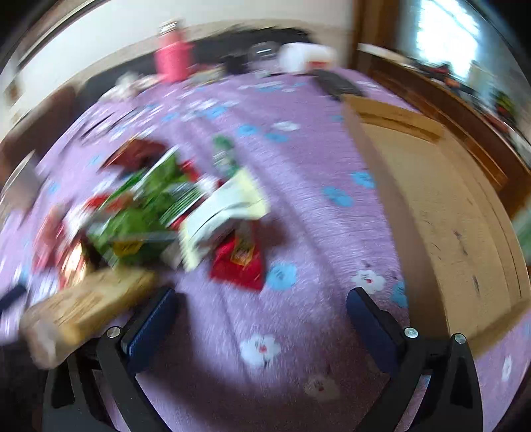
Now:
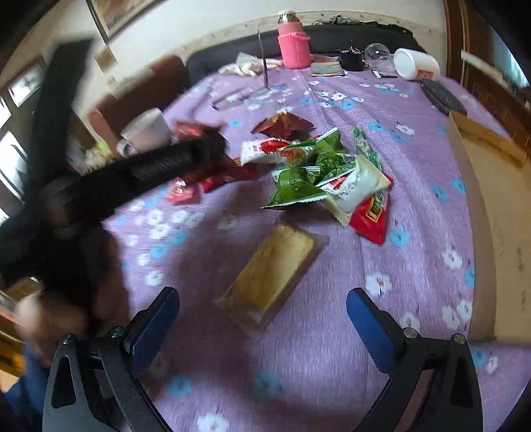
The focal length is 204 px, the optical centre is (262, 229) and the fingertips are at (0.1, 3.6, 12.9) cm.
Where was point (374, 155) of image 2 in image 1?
[235, 168]
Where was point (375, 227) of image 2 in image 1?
[246, 272]
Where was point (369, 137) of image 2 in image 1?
[235, 145]
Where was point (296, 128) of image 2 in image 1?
[146, 153]
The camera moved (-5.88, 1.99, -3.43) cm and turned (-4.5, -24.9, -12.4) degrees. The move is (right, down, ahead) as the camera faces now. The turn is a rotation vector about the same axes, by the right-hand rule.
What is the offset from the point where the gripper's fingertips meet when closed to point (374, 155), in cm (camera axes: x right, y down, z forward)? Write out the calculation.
Same point in image 1: (235, 168)
Lens distortion: too large to triangulate
Depth ~ 17.7 cm
Right of the camera ~ 11.5 cm
Down from the camera ~ -7.6 cm
From the fingertips = (right, down, depth) - fingertips = (11.5, -7.6, 17.7) - (0.1, 3.6, 12.9) = (11.4, -11.2, 4.8) cm
Would closing now pinch that exact spot? no
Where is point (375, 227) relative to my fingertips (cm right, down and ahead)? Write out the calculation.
Same point in image 1: (246, 272)
Lens distortion: too large to triangulate
Depth ~ 14.2 cm
Right of the camera ~ 8.8 cm
Down from the camera ~ -0.1 cm
From the fingertips = (right, down, depth) - fingertips = (8.8, -0.1, 14.2) - (0.1, 3.6, 12.9) = (8.7, -3.7, 1.3) cm
Would closing now pinch that exact spot? no
